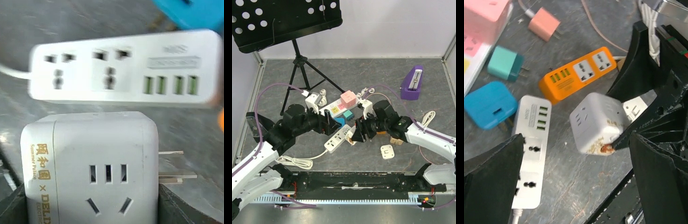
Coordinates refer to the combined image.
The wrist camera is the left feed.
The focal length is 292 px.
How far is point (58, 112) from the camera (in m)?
0.285
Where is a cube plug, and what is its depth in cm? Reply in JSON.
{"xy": [90, 187], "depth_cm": 12.0}
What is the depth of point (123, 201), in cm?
12.0
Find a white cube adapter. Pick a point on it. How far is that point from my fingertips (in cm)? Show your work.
Where the fingertips would meet: at (94, 189), depth ≈ 14.9 cm
White cube adapter: at (82, 154), depth ≈ 11.7 cm
Forward = object depth - fingertip depth = 11.7 - 14.9 = -3.2 cm
Right of the fingertips ≈ -0.5 cm
Down from the fingertips ≈ -1.7 cm
Straight-line distance = sqrt(forward^2 + right^2 + down^2) = sqrt((-3.2)^2 + (-0.5)^2 + (-1.7)^2) = 3.7 cm
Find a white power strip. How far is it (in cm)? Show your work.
Location: (126, 63)
Edges: (104, 38), (104, 102)
Size in pixels = 102 - 38 = 64 px
Actual size ≈ 5.0 cm
Distance = focal length * actual size / size in pixels = 292 * 5.0 / 64 = 22.8 cm
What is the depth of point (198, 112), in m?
0.223
